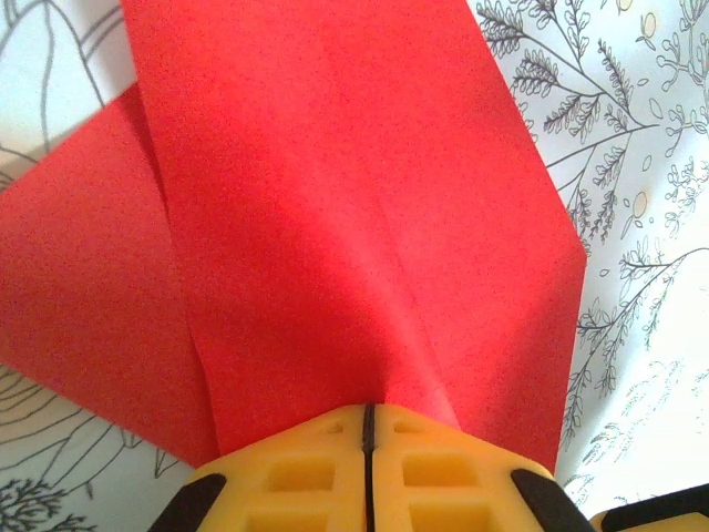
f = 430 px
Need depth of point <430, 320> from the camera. Around 9.9 centimetres.
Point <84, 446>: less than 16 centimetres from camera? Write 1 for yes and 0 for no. 1
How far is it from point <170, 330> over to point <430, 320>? Around 5.6 centimetres.
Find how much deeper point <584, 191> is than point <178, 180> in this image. Around 6.1 centimetres.
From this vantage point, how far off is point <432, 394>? Around 9.9 centimetres.
